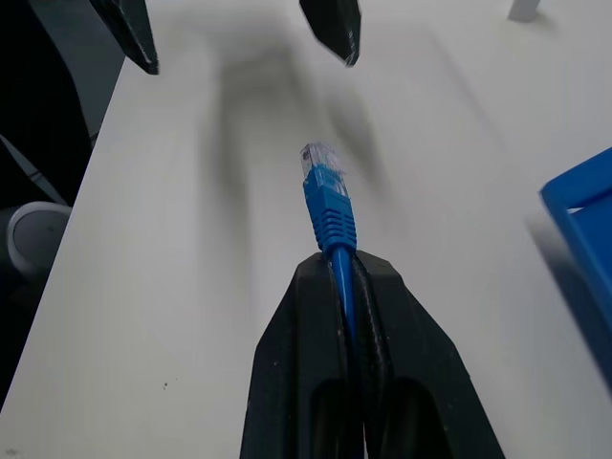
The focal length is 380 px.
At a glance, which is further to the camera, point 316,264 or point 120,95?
point 120,95

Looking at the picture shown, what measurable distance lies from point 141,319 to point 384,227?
12.3 cm

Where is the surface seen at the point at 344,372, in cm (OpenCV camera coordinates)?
(0.7, 2.3, 6.0)

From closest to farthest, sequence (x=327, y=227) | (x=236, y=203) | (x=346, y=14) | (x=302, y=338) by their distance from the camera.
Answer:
(x=302, y=338) → (x=327, y=227) → (x=346, y=14) → (x=236, y=203)

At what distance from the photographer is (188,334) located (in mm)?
164

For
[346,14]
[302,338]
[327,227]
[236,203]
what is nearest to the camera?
[302,338]

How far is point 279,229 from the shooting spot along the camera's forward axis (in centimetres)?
19.1

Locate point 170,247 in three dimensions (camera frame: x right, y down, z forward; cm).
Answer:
(-6.5, 0.9, 18.8)

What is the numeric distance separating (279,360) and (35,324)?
6.40 inches

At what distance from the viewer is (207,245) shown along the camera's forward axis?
0.617 feet

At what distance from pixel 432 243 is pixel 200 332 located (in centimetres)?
11.7

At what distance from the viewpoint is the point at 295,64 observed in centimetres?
25.8

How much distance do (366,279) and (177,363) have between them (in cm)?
11.4

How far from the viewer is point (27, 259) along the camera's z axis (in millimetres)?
305

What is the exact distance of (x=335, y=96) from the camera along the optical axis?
0.792 feet

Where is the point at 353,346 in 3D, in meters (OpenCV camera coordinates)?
(0.010, 0.023, 0.073)

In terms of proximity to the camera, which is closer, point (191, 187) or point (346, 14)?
point (346, 14)

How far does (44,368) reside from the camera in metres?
0.161

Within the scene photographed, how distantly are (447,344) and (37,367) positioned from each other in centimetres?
17.5

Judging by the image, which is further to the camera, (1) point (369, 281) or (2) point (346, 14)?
(2) point (346, 14)

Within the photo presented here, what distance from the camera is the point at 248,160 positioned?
0.217 meters

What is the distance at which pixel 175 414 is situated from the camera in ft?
0.483

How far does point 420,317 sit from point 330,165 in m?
0.058
